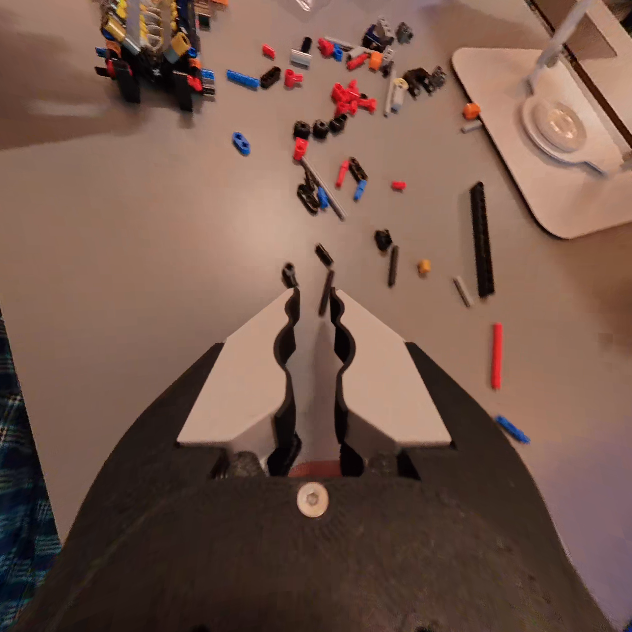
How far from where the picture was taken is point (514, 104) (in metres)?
0.271

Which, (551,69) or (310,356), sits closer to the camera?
(310,356)

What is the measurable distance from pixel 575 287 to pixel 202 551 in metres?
0.310

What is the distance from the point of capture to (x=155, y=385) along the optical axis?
140mm

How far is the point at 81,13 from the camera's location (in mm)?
187

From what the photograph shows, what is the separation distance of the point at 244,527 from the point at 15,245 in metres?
0.191

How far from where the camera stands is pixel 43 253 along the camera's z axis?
0.144 metres

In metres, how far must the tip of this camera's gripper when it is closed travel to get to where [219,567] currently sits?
0.125

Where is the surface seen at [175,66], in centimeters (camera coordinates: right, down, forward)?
(-9.2, -16.4, 17.5)

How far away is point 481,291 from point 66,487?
269mm

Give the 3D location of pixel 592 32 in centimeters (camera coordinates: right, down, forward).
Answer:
(37.6, -38.6, 36.1)

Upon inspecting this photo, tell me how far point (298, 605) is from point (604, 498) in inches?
10.12

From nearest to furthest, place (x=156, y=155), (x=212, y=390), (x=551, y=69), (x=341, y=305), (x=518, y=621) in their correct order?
(x=518, y=621), (x=212, y=390), (x=341, y=305), (x=156, y=155), (x=551, y=69)

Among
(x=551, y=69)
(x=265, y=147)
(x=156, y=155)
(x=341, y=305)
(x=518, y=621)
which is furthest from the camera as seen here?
(x=551, y=69)

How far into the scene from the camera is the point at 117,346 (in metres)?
0.140

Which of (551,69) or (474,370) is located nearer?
(474,370)

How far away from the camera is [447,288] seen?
0.650 ft

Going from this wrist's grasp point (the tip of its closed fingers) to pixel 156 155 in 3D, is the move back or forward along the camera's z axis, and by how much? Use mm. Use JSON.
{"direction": "forward", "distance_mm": 21}

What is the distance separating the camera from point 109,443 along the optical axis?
0.129 metres

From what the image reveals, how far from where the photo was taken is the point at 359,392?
75 mm

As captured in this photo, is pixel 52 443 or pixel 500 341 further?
pixel 500 341

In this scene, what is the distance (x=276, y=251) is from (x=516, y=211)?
0.718 ft

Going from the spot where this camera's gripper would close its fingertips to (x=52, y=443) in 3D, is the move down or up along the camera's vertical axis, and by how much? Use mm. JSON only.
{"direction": "down", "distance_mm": 74}

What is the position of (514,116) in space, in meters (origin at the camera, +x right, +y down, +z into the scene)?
(0.199, -0.200, 0.266)

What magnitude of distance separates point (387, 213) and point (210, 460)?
0.198m

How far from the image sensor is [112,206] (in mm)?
159

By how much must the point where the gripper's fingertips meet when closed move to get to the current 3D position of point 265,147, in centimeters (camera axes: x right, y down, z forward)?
(-3.7, -10.9, 4.2)
